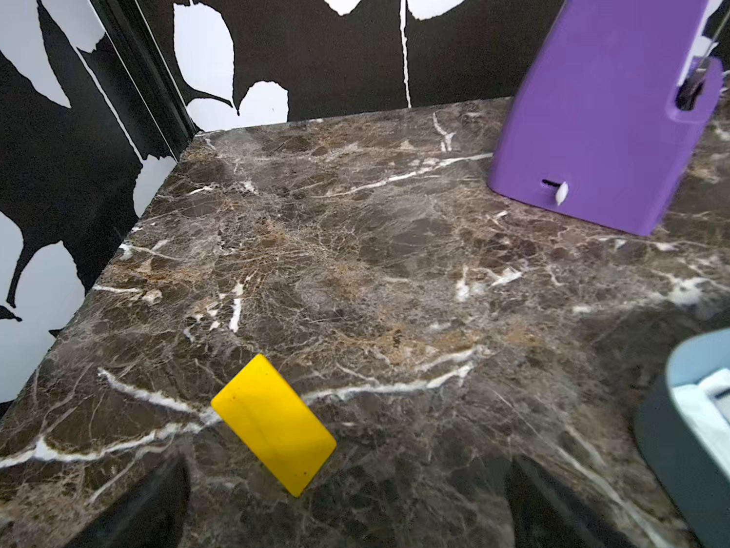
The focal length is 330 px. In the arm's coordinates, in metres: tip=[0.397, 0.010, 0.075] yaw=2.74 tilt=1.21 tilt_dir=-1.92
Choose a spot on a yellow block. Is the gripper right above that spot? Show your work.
Yellow block: at (257, 403)
Where the gripper would land: (360, 513)
Offset right in the image ≈ -0.041 m
Offset up in the image ≈ 0.035 m
Image right, in the arm's axes = (cos(yaw), sin(yaw)) = (cos(2.74), sin(2.74)) = (-0.920, 0.391)
Image up, in the arm's axes = (-sin(yaw), cos(yaw)) = (-0.391, -0.920)
Move = offset right × image right + offset up × image up = -0.041 × (-0.920, 0.391) + 0.035 × (-0.391, -0.920) = (0.024, -0.048) m
Goal = tip + move = (0.397, 0.010) + (0.024, -0.048) = (0.421, -0.038) m
Distance to move = √(0.024² + (-0.048)²) = 0.054 m
Lined up (within 0.02 m)? 0.054 ≥ 0.02, so no
